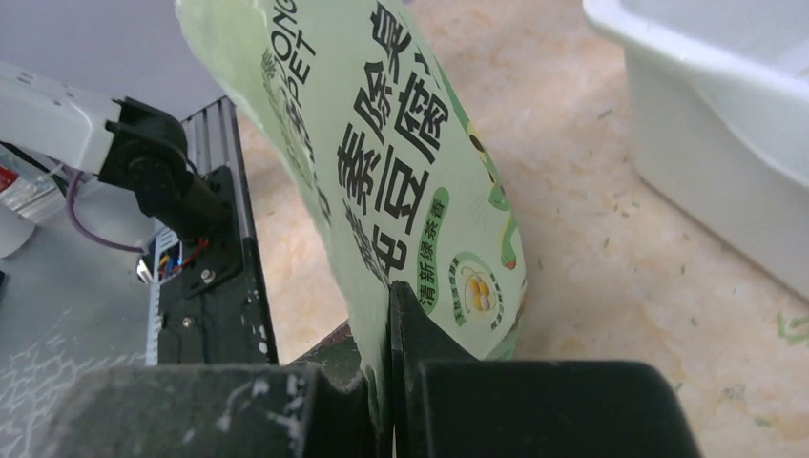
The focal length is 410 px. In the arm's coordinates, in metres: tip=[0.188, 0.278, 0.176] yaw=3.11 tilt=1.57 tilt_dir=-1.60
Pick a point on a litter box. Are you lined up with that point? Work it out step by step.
Litter box: at (717, 52)
Spot straight below the gripper: (393, 288)
Offset right in the image: about 0.147 m
Offset up in the image: about 0.094 m
Image right, in the arm's axes = (cos(yaw), sin(yaw)) = (cos(3.11), sin(3.11)) = (-1.000, 0.032)
Image up, in the arm's axes = (-sin(yaw), cos(yaw)) = (-0.032, -1.000)
Move = offset right * image right + offset up * image up = 0.147 * (-1.000, 0.032) + 0.094 * (-0.032, -1.000) = (-0.150, -0.089) m
Target = tip + move = (0.188, 0.278) + (-0.150, -0.089) = (0.038, 0.189) m
Length of the move = sqrt((-0.150)^2 + (-0.089)^2) = 0.174 m
Lined up (within 0.02 m)? 0.174 >= 0.02, so no
